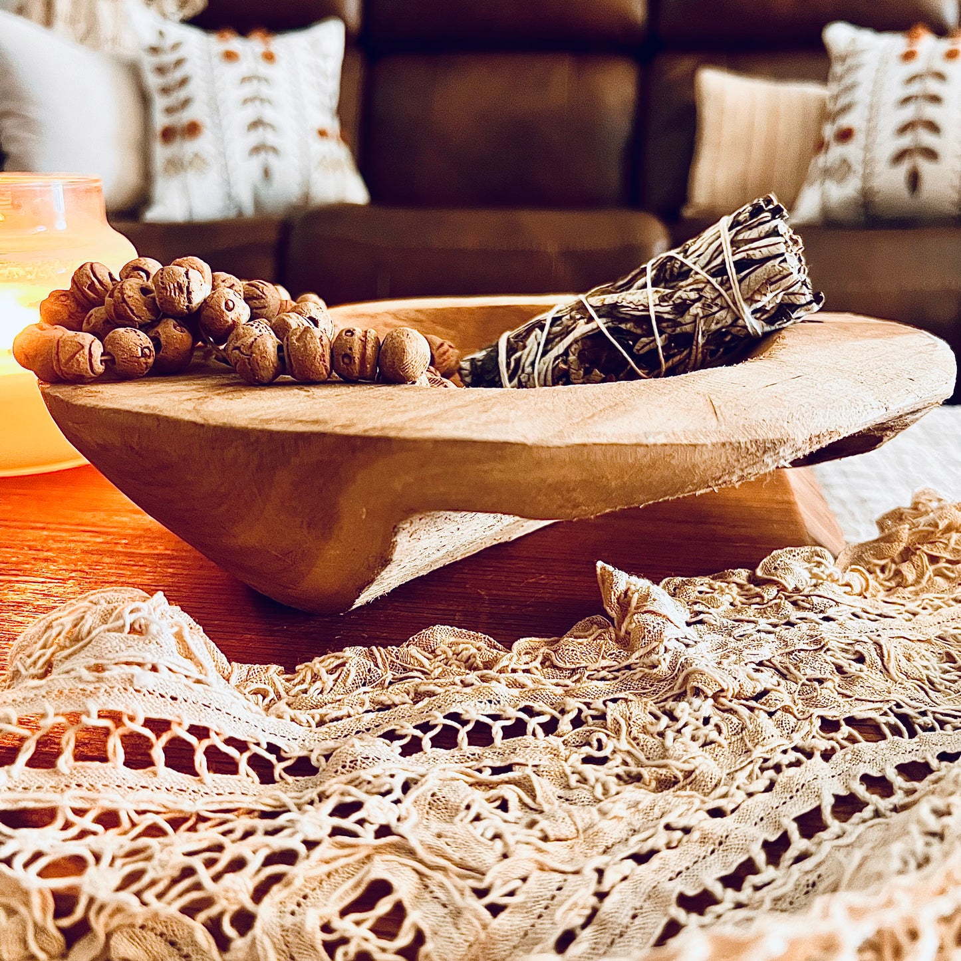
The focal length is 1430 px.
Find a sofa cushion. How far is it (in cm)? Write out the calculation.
Pixel: (465, 252)
Edges: (289, 257), (667, 243)
Size in pixels = sqrt((667 - 289)**2 + (257 - 243)**2) = 378 px
Real size ~ 55.6 cm
Depth = focal length * real size / size in pixels = 1430 * 55.6 / 378 = 210.3 cm
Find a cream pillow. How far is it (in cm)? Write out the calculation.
Pixel: (245, 121)
Edges: (143, 73), (366, 188)
Size in pixels = sqrt((366 - 143)**2 + (188 - 73)**2) = 251 px
Real size ~ 39.7 cm
Depth = focal length * real size / size in pixels = 1430 * 39.7 / 251 = 226.2 cm
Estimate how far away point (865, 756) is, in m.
0.88
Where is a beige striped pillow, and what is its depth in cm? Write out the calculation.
Pixel: (751, 140)
Edges: (692, 215), (798, 81)
Size in pixels = sqrt((798 - 692)**2 + (215 - 81)**2) = 171 px
Real size ~ 27.3 cm
Depth = focal length * real size / size in pixels = 1430 * 27.3 / 171 = 228.3 cm
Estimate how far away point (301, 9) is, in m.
2.50
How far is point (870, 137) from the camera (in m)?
2.13
